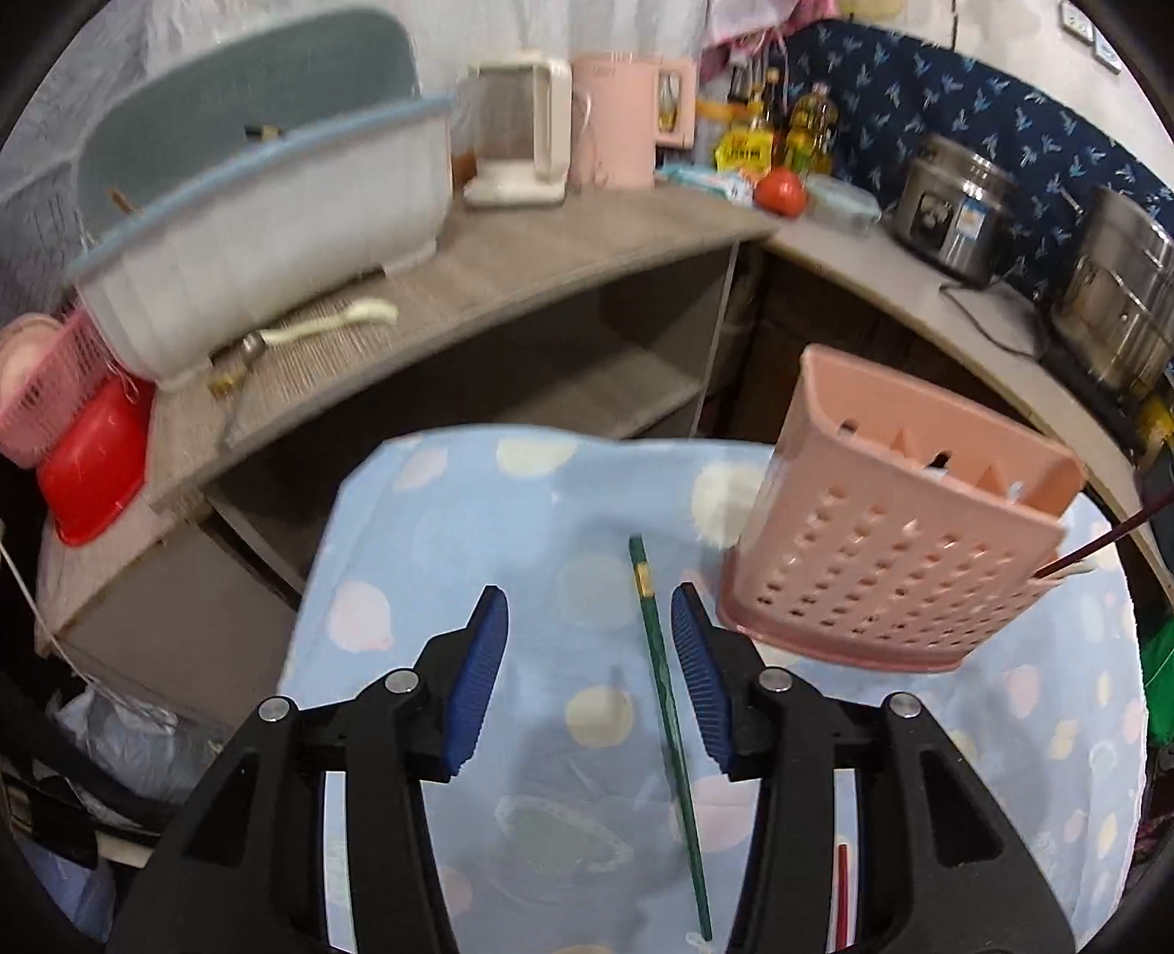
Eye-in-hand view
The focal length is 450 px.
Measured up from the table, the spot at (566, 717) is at 0.0 cm.
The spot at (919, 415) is 12.0 cm above the table.
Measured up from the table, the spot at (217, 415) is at 4.5 cm.
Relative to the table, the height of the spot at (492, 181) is 5.8 cm.
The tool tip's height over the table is 11.1 cm.
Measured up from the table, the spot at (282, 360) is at 4.2 cm.
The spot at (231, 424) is 4.4 cm above the table.
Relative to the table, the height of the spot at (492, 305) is 3.6 cm.
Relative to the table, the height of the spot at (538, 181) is 5.7 cm.
